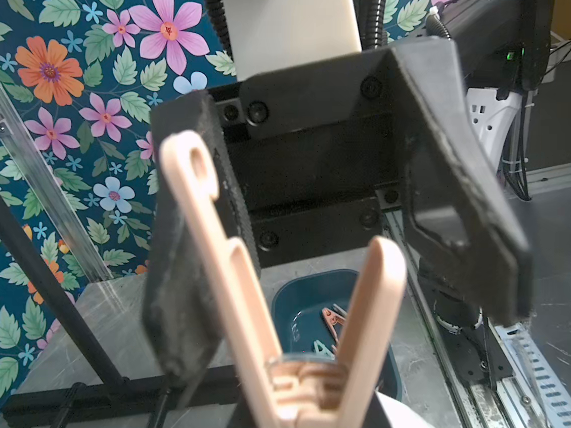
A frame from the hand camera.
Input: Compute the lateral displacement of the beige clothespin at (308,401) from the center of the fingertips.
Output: 0.001 m left
